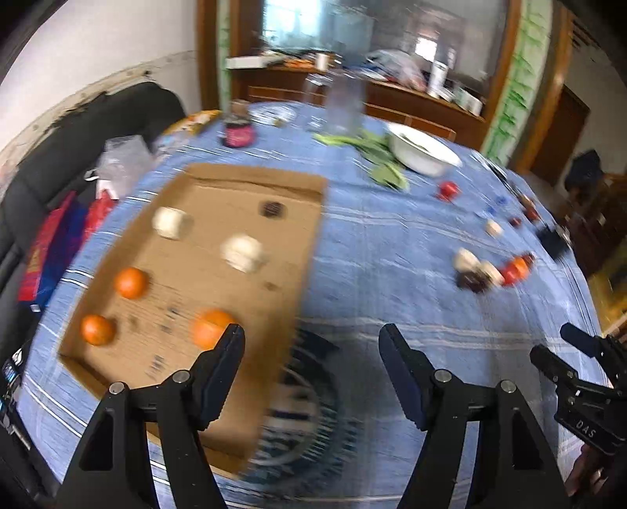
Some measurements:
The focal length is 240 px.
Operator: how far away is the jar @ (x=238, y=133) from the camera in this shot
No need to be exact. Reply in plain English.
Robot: The jar @ (x=238, y=133) is at a depth of 38 cm.
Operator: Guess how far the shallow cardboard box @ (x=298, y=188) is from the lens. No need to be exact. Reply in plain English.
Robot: In this image, the depth of the shallow cardboard box @ (x=298, y=188) is roughly 29 cm.
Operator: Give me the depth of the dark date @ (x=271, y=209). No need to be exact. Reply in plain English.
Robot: The range from the camera to the dark date @ (x=271, y=209) is 27 cm.
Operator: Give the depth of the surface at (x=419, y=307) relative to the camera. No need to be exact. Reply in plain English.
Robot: The surface at (x=419, y=307) has a depth from the camera of 22 cm.
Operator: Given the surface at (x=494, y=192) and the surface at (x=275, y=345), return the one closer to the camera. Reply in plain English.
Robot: The surface at (x=494, y=192) and the surface at (x=275, y=345) differ in depth, and the closer of them is the surface at (x=275, y=345).
